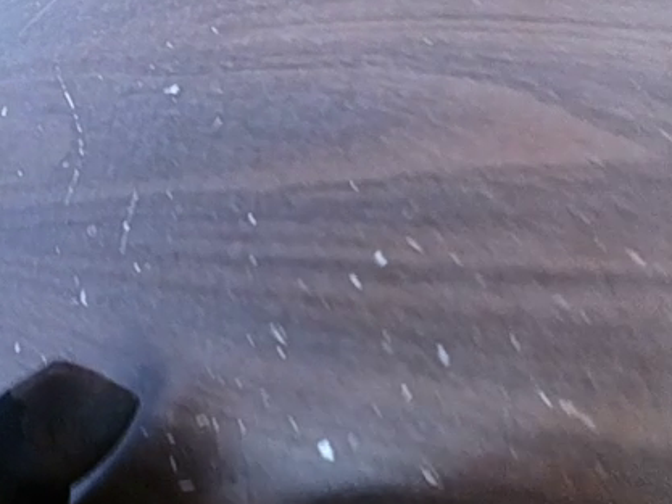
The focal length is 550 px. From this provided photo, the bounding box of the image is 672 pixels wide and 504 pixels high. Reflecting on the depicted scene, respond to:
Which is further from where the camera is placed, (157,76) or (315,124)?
(157,76)

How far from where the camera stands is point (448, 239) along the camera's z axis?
10.8cm

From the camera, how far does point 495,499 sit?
0.294 ft

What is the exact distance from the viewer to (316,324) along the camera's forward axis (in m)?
0.116

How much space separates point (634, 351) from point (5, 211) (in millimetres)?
217

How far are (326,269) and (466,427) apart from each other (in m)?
0.045

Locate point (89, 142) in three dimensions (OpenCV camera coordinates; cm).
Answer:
(-8.6, -3.9, 17.6)

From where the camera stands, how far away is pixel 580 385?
0.089 metres

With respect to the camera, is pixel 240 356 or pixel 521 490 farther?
pixel 240 356

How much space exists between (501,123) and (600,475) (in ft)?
0.236

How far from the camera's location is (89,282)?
0.155 meters

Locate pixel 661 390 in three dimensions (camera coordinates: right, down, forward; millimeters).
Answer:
(57, 23, 82)

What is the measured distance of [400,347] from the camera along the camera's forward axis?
0.106 m

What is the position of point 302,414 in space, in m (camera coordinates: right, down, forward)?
(-0.007, 0.034, 0.112)

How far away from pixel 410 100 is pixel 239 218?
0.050 m

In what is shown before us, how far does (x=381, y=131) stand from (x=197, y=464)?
89 millimetres

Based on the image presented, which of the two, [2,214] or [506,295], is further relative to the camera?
[2,214]

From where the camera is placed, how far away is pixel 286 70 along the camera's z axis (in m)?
0.141

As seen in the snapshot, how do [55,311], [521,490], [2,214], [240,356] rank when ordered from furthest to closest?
[2,214] > [55,311] > [240,356] > [521,490]

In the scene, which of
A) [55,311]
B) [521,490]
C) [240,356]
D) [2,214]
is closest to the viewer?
[521,490]

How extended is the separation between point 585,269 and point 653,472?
0.127 feet

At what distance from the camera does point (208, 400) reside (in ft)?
0.404

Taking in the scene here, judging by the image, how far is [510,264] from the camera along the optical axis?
10.1 cm
